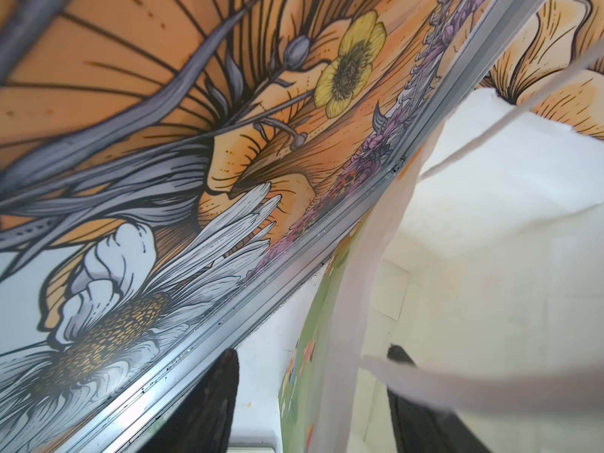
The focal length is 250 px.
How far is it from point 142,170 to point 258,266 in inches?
10.64

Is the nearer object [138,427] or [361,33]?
[361,33]

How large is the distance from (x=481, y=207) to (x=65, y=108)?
245 mm

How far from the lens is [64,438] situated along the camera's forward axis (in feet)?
1.02

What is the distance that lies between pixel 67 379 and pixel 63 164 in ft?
0.67

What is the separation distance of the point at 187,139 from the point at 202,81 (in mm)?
25

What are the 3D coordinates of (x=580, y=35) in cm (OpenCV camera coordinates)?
(26.7, -17.0, 22.4)

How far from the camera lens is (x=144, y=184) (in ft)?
0.37

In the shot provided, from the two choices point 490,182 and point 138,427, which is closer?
point 490,182

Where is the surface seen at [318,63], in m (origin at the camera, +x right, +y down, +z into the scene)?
(0.009, -0.078, 0.127)

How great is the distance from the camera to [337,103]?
0.17 metres

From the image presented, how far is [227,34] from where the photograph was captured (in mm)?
86

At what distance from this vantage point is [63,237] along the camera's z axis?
4.12 inches

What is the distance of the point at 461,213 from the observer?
0.710ft

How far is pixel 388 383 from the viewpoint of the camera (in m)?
0.09

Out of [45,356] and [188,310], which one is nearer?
[45,356]

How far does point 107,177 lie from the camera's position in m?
0.10
